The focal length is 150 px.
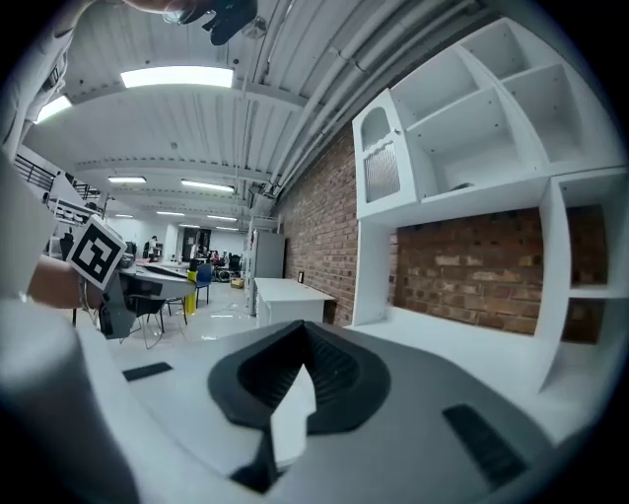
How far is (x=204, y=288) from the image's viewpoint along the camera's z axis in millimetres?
3405

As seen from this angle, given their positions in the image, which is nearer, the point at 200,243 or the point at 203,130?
the point at 203,130

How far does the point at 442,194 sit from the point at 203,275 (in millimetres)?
3434

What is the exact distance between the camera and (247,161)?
251.9 centimetres

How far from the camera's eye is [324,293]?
1.475 meters

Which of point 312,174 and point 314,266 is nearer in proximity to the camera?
point 314,266

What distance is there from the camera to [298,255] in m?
2.220

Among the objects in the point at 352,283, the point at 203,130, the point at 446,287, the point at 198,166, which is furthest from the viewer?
the point at 198,166

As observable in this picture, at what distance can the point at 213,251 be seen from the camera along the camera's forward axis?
403.7 centimetres

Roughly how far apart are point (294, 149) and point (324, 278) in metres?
1.921

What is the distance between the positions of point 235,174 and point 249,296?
247.2 cm

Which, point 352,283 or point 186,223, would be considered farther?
point 186,223

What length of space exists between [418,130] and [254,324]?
2.695 m

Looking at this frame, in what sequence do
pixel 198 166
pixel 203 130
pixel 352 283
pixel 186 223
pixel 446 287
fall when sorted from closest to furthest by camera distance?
pixel 446 287
pixel 352 283
pixel 203 130
pixel 198 166
pixel 186 223

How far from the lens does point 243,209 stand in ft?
14.291

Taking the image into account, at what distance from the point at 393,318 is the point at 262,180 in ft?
10.861

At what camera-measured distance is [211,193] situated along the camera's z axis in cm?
348.7

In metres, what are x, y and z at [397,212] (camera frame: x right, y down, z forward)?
(0.334, -0.156, 0.543)

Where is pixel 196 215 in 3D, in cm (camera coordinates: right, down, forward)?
(-373.8, -115.5, 389.6)

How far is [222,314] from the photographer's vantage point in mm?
2201

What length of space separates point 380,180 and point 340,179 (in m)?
0.921

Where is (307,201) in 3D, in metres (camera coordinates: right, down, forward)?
(-0.106, -0.737, 2.108)

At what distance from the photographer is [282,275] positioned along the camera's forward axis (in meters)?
2.747
